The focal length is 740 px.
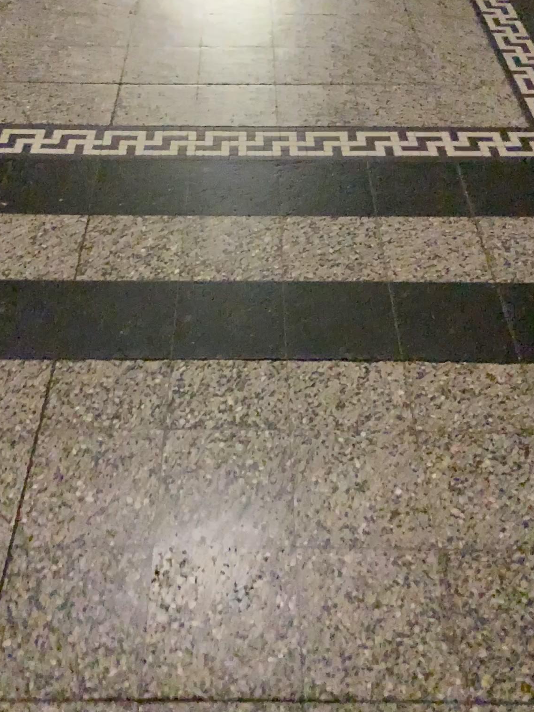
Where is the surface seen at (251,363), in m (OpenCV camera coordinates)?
(-0.03, 0.01, 1.28)

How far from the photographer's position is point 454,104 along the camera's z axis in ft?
6.16

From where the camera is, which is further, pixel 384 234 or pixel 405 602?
pixel 384 234

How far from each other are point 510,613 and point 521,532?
126 millimetres

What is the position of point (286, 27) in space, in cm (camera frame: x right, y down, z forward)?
(6, -96, 215)

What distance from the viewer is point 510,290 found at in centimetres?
143

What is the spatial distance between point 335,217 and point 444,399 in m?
0.51

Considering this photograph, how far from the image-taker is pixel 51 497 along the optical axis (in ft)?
3.63

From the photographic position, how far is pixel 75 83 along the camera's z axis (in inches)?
75.0

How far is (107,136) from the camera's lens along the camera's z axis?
1.74 m

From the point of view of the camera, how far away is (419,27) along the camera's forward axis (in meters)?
2.16

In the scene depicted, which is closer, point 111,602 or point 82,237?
point 111,602

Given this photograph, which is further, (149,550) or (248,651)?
(149,550)

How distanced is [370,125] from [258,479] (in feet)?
3.39

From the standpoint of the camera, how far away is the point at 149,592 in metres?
1.01

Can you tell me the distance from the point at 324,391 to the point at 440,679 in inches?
18.5

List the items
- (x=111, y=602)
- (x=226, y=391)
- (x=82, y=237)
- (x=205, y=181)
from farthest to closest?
(x=205, y=181) → (x=82, y=237) → (x=226, y=391) → (x=111, y=602)

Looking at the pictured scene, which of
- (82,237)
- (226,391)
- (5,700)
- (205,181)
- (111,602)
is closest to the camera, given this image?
(5,700)

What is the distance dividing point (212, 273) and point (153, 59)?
2.92ft

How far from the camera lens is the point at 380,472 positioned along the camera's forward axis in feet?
3.77

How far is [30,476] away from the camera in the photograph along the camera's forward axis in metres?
1.13

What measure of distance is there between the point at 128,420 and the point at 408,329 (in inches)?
20.6

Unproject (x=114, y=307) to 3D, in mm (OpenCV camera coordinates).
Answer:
(-282, -89, 1365)
